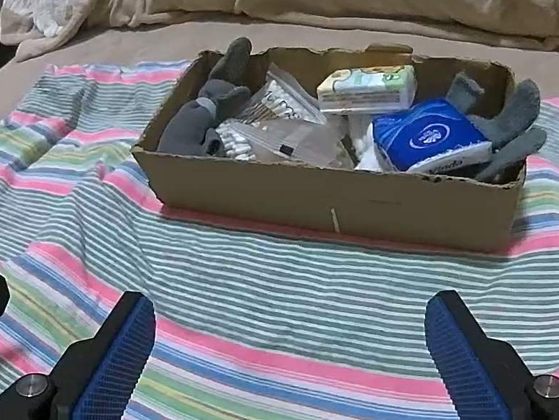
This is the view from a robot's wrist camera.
- When the shallow cardboard box at column 333, row 203 is moved to the blue tissue pack at column 430, row 138, does it go right or left in the photo?
- right
- To head to the shallow cardboard box at column 333, row 203, should the green-and-white pack at column 369, row 88 move down or up in the image?
- down
- The shallow cardboard box at column 333, row 203 remains still. In the picture, must the blue tissue pack at column 430, row 138 travel down or up to get to it?
- down
